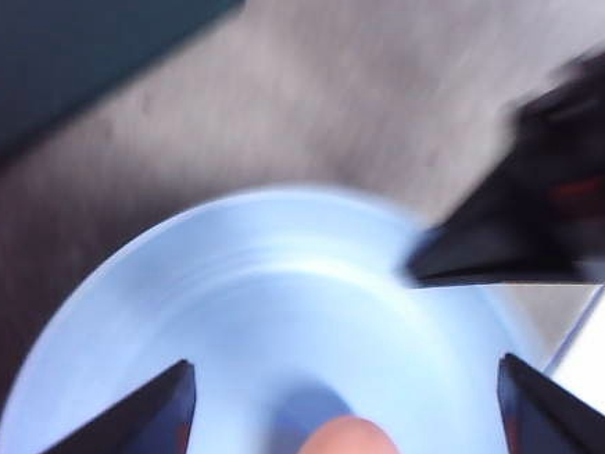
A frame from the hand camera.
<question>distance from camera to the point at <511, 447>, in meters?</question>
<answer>approximately 0.115 m</answer>
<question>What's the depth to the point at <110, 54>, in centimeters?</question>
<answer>approximately 34.5 cm</answer>
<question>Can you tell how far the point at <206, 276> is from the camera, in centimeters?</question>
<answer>approximately 24.9 cm</answer>
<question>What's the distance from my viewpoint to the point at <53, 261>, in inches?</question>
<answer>approximately 11.9 in</answer>
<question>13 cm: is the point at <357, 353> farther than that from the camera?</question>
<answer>yes</answer>
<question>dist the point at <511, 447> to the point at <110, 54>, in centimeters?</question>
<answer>approximately 30.0 cm</answer>
